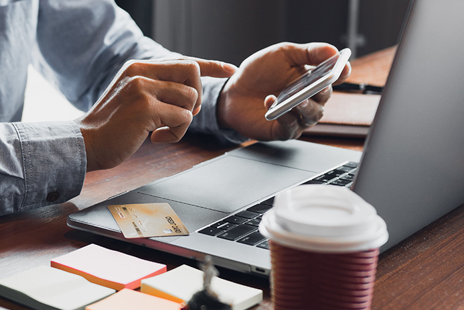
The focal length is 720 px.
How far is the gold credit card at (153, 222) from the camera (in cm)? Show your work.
Opposite edges: (107, 207), (188, 233)
True span ≈ 8.7 cm
Apparent span = sqrt((188 - 107)^2 + (233 - 207)^2) = 85 px
Depth = focal length * true span / apparent span = 720 * 8.7 / 85 = 73.7 cm
